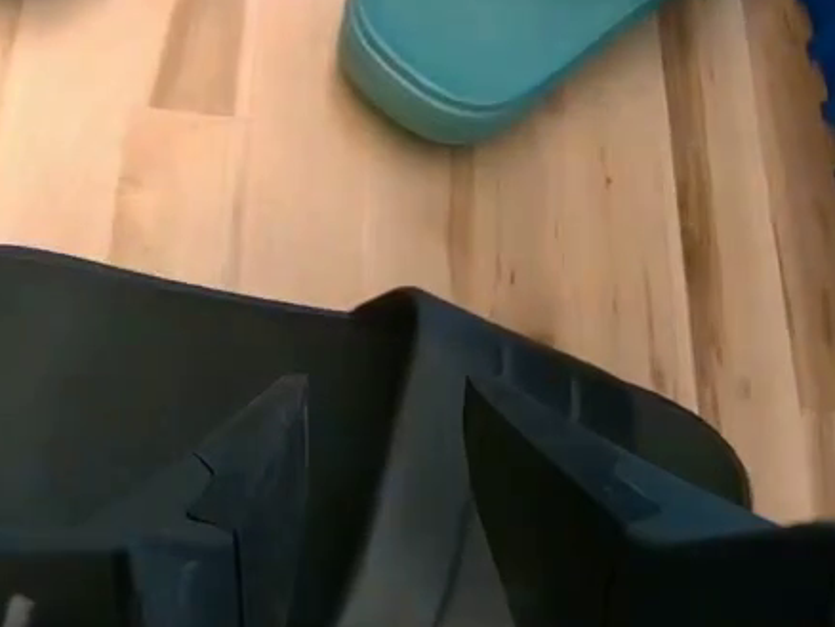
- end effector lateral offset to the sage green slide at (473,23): 4 cm right
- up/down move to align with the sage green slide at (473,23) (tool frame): 7 cm up
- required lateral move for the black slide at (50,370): left
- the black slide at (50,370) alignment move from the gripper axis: 10 cm left / 3 cm down
